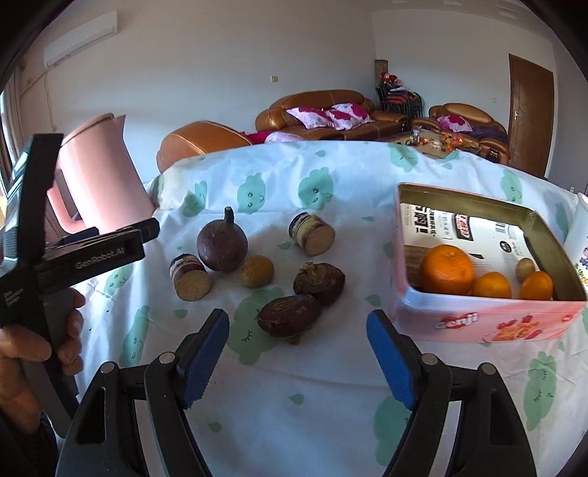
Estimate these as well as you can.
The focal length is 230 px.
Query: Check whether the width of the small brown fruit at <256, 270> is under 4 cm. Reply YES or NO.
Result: YES
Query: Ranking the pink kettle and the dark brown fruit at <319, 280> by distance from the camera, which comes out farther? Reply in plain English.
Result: Out of the pink kettle and the dark brown fruit at <319, 280>, the one further from the camera is the pink kettle.
